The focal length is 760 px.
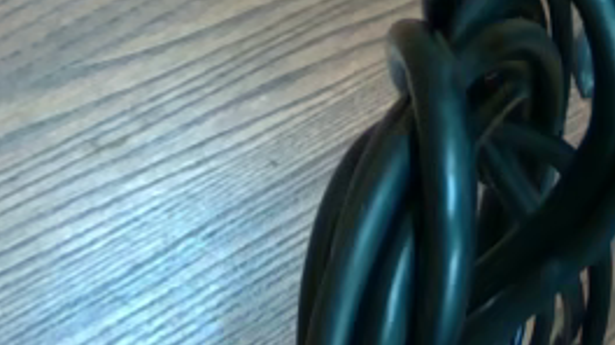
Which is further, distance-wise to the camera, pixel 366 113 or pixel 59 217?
pixel 366 113

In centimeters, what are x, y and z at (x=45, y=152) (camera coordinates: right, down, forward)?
(-8.8, -0.7, 26.2)

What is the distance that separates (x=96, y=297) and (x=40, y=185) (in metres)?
0.043

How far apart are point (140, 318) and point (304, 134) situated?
0.293 feet

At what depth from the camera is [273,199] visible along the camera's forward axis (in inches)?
10.78

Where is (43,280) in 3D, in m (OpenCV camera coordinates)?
(-0.084, 0.035, 0.246)

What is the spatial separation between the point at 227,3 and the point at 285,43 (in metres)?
0.027

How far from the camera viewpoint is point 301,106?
11.41 inches

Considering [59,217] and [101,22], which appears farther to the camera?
[101,22]

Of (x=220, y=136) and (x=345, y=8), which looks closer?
(x=220, y=136)

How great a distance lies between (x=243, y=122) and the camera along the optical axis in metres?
0.282

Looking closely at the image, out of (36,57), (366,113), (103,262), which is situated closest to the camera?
(103,262)

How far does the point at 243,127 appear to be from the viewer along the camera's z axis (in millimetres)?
281

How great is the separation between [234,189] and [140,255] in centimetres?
4.0

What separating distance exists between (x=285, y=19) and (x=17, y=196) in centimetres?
12.0

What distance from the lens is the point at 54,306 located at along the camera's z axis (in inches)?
9.62

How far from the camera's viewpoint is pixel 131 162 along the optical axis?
26.8 cm

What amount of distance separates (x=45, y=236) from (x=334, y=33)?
134 millimetres

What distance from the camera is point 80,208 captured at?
25.7cm

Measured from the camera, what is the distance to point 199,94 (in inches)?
11.13

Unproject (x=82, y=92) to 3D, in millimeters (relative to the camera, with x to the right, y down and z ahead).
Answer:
(-79, -28, 273)

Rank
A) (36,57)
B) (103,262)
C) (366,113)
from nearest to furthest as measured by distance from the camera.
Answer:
(103,262), (36,57), (366,113)

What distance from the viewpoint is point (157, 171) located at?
268 millimetres
